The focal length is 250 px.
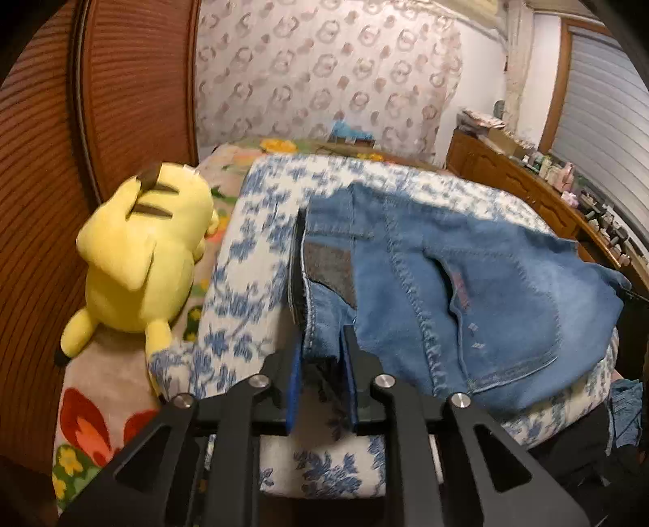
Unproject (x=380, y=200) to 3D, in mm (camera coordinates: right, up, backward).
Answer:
(58, 70, -240)

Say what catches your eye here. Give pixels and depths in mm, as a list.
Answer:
- yellow plush [138,260]: 302 mm
- jeans [466,292]: 192 mm

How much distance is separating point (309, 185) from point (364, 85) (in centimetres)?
189.2

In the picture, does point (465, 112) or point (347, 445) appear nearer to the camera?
point (347, 445)

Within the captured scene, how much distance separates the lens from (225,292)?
0.611ft

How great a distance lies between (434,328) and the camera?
0.154 m

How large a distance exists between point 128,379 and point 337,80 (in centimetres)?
214.6

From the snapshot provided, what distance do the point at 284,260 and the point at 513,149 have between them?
1.977m

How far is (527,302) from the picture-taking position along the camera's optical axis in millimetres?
190

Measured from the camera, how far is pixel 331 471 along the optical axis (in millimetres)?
106

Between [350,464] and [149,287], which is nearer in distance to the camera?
[350,464]

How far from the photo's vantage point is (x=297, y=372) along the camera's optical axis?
86 millimetres

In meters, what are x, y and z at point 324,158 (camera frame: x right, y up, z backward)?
(0.004, 0.198, -0.416)

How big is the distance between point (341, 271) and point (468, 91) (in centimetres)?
250.8

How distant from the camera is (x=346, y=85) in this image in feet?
5.203

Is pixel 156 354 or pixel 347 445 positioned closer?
pixel 347 445

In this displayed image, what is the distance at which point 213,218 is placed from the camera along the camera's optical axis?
22.35 inches

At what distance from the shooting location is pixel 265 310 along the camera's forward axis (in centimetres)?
18.1
